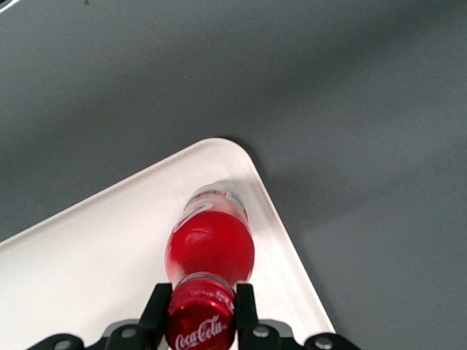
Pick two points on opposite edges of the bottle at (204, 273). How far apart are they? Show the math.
True size ≈ 4.1 cm
Opposite edges: (167, 273), (250, 273)
Size in the image = 250 - 167 = 83 px
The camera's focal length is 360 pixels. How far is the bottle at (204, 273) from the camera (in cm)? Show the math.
Depth = focal length * true size / size in the image = 360 * 4.1 / 83 = 17.8 cm
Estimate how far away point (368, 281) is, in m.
0.311
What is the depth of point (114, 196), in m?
0.318
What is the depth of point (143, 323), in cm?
11.8
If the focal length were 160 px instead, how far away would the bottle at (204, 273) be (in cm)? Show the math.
Depth = focal length * true size / size in the image = 160 * 4.1 / 83 = 7.9 cm
